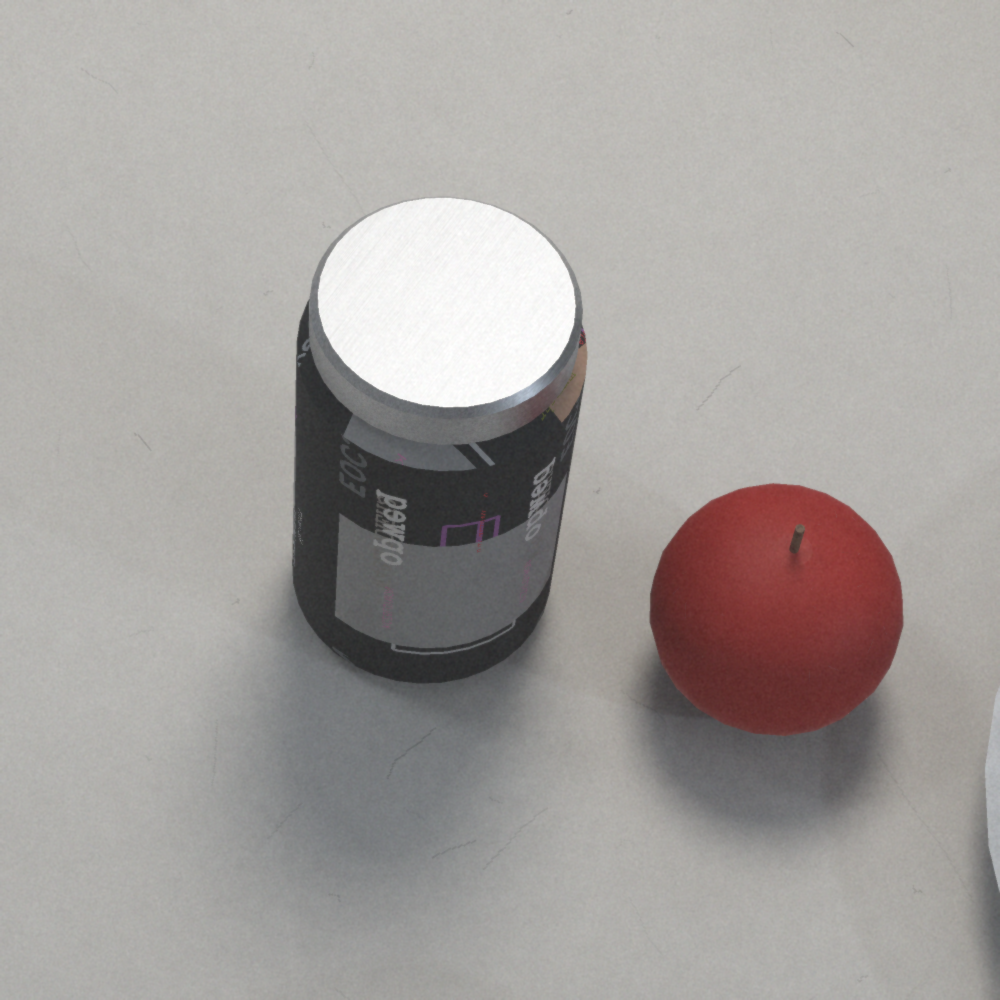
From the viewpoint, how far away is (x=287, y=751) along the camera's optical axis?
2.553 ft

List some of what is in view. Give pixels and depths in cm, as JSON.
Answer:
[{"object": "jar", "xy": [434, 436], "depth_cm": 68.9}]

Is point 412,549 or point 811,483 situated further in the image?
point 811,483

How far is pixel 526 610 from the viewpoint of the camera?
0.777 m

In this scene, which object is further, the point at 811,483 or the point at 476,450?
the point at 811,483

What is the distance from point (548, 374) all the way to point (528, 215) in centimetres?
19.8

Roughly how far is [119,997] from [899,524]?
25.7 centimetres

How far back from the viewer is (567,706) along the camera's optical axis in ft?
2.596

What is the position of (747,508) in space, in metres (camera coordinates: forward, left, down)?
(0.760, -0.064, 0.002)

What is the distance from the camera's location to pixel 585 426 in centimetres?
84.0

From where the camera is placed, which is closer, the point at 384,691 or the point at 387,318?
the point at 387,318

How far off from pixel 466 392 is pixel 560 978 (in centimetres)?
16.3

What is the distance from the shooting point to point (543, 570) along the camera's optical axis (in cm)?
76.9

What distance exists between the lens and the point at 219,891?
756 millimetres

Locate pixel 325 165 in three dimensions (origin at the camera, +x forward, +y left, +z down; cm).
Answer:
(88.4, 5.2, -10.1)

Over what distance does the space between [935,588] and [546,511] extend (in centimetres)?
13.8

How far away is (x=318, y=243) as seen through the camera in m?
0.868

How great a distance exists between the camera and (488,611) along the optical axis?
760 millimetres
